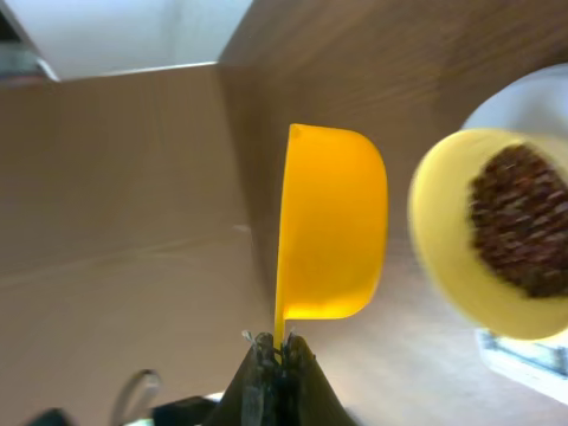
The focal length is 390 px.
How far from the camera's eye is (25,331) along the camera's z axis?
2.769 ft

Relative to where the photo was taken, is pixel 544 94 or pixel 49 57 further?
pixel 49 57

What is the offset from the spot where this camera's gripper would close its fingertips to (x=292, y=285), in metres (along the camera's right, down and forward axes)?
(0.002, -0.015, 0.012)

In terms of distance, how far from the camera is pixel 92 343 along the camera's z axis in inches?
34.99

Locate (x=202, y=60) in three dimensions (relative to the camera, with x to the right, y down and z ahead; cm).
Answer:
(-19.7, -36.9, 93.0)

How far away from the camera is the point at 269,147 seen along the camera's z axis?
2.405 feet

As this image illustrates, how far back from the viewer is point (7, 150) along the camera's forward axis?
2.684 ft

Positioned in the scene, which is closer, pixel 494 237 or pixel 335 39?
pixel 494 237

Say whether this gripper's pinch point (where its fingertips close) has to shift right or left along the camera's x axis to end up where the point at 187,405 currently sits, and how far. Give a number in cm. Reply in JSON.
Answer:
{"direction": "left", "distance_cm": 9.0}

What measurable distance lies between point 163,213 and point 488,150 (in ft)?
2.65

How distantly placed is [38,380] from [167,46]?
78.7cm

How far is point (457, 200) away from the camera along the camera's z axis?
26.3 cm

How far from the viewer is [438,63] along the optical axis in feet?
1.04

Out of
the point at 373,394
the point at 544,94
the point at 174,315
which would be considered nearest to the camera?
the point at 544,94

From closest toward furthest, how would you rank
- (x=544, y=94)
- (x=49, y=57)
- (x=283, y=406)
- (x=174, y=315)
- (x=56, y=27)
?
(x=283, y=406)
(x=544, y=94)
(x=56, y=27)
(x=49, y=57)
(x=174, y=315)

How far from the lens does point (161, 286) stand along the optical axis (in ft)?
3.07

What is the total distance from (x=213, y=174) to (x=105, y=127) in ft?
0.88

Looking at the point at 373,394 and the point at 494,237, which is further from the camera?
the point at 373,394

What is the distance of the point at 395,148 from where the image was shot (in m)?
0.39

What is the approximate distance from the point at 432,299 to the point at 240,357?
29.38 inches

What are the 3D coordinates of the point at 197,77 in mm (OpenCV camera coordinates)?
(-215, -334, 946)

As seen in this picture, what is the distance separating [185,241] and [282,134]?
427 mm

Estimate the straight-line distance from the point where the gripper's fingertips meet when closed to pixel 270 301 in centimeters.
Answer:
93.4

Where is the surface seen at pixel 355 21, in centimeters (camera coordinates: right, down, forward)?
(7.6, -20.3, 40.5)

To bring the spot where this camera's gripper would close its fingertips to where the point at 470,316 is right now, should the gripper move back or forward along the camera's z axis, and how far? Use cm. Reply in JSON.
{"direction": "forward", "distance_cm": 14.2}

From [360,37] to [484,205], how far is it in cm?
24.3

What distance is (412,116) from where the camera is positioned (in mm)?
361
